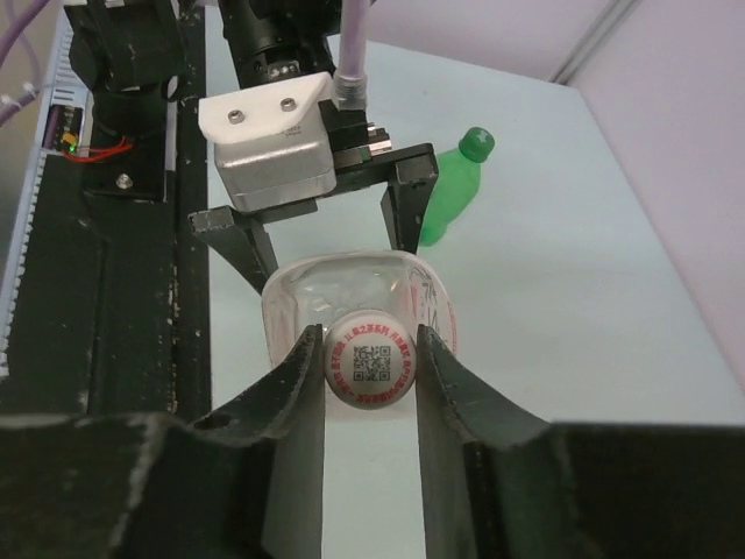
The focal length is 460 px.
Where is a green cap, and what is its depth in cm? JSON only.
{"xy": [477, 144], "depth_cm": 43.0}
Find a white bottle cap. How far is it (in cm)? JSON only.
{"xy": [368, 346], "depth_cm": 12.7}
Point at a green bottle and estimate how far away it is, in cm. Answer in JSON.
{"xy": [456, 186], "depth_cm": 46.2}
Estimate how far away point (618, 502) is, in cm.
3.0
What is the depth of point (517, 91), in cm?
81.8
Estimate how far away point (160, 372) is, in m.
0.382
